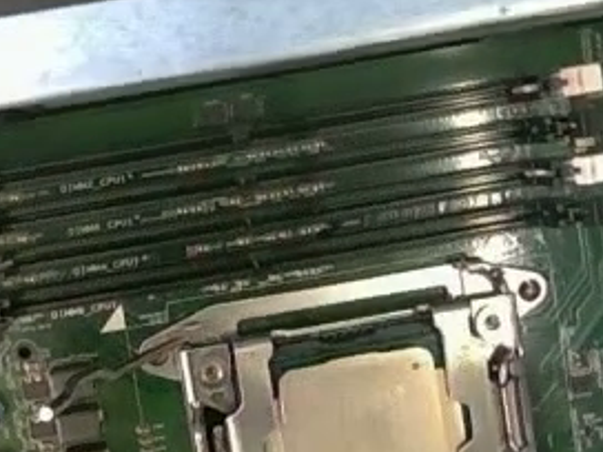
Pixel (435, 355) lies at roughly 223 mm from the camera.
As far as I can tell, pixel (12, 80) is 63 mm from the camera.
The direct distance between pixel (415, 67) and pixel (331, 138) works out to 27 mm.
Compared with pixel (358, 16), pixel (415, 67) is farther from the lens by 154 mm.
The z-distance from the camera to pixel (69, 176) is 207 mm.
The estimated depth of pixel (586, 32) from the camera is 232 mm.
As far as I can tell, pixel (331, 138) is 220 mm from the camera.
